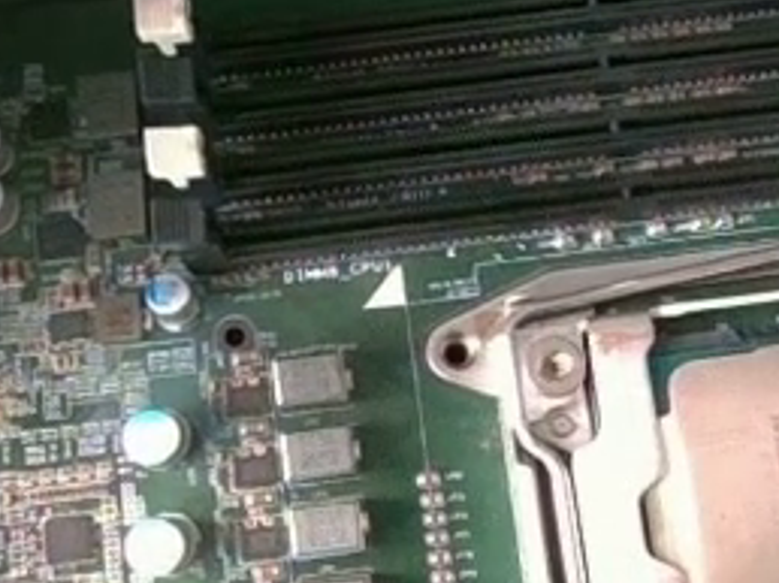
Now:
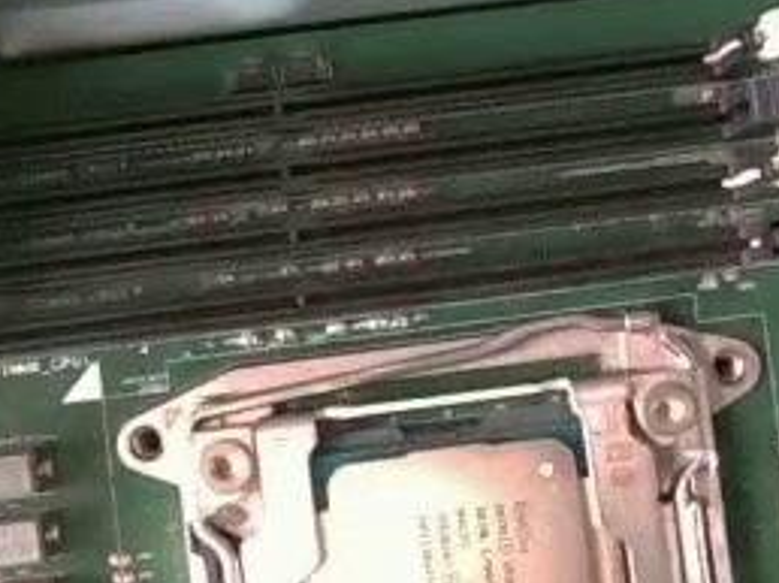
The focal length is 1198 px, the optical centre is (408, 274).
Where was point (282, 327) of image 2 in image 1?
[599, 228]
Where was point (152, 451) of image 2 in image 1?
[461, 361]
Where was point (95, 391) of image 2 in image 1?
[397, 296]
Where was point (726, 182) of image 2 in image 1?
out of view
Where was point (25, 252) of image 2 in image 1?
[323, 151]
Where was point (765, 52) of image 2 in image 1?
out of view
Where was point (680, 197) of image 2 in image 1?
out of view
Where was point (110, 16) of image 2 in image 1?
out of view
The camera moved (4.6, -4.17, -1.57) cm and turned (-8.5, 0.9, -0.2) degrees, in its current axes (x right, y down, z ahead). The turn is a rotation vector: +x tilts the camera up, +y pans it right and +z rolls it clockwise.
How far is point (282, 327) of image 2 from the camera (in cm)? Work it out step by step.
Match in image 1: (599, 228)
Lens distortion: small
Without the rotation = (599, 228) rotated by (8.5, -0.9, 0.2) degrees = (583, 49)
Shift in x = 583 − 282 = 301 px
Pixels from centre = 583 − 408 = 175 px
Depth = (focal length × move right − pixels from centre × move ahead) / shift = (1198 × 4.6 − 175 × (-1.57)) / 301 = (5510.8 − (-274.75)) / 301 = 5785.55 / 301 = 19.2 cm
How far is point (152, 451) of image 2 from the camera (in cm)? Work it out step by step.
Match in image 1: (461, 361)
Lens distortion: small
Without the rotation = (461, 361) rotated by (8.5, -0.9, 0.2) degrees = (442, 183)
Shift in x = 442 − 152 = 290 px
Pixels from centre = 442 − 408 = 34 px
Depth = (focal length × move right − pixels from centre × move ahead) / shift = (1198 × 4.6 − 34 × (-1.57)) / 290 = (5510.8 − (-53.38)) / 290 = 5564.18 / 290 = 19.2 cm
